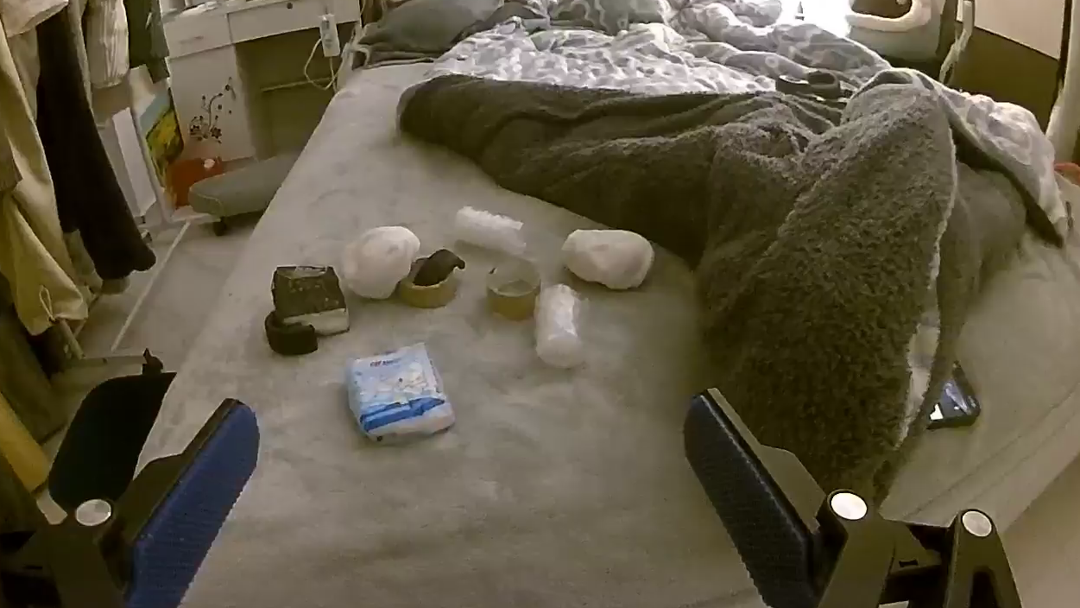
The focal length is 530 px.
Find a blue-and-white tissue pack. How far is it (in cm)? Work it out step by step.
Position in the image: (398, 393)
Edges: (350, 407), (442, 384)
Span in the image = √((442 − 350)² + (407 − 384)²) = 95 px
True span ≈ 5.7 cm
Depth = focal length × true span / span in the image = 530 × 5.7 / 95 = 31.8 cm
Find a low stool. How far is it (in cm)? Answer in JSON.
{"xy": [236, 183], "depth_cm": 155.8}
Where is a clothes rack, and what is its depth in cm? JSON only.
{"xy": [39, 52], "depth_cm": 61.2}
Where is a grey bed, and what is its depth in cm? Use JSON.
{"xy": [557, 525], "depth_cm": 24.4}
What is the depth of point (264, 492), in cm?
26.7
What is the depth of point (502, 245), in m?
0.463
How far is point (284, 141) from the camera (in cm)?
198.8
